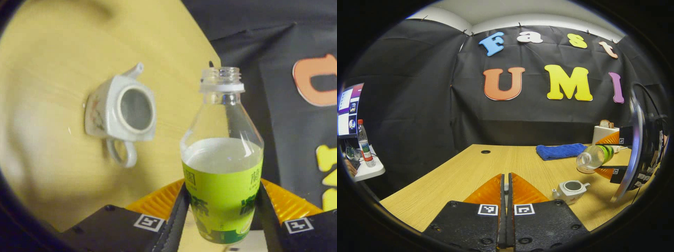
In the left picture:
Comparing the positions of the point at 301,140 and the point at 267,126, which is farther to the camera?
the point at 267,126

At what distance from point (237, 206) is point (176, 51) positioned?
43.3 centimetres

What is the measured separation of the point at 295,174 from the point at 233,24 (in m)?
0.897

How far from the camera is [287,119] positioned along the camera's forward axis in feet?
1.637

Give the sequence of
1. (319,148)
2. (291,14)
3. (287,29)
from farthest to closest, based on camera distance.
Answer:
(287,29) → (291,14) → (319,148)

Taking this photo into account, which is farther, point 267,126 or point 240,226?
point 267,126

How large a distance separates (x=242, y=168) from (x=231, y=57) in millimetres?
837

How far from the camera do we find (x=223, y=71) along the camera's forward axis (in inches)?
3.63

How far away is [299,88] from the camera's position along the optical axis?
500 millimetres

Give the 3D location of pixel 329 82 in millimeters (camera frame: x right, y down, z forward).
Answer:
(684, -211, 420)

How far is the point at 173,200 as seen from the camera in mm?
105

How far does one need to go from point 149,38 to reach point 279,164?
0.607 metres

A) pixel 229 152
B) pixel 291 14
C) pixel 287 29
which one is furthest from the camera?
pixel 287 29

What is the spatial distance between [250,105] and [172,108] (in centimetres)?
41.7

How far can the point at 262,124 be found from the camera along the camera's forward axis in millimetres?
554

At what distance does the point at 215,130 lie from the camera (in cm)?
9.4

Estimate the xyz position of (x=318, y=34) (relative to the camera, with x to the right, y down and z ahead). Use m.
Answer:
(0.806, -0.614, 0.481)

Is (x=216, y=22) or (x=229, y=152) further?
(x=216, y=22)

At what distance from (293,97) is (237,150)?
2.110 ft

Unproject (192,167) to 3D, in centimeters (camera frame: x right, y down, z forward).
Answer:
(1.3, 2.9, 9.8)

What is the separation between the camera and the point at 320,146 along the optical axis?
0.396 metres

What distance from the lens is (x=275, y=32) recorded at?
2.085 ft

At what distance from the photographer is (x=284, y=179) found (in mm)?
446
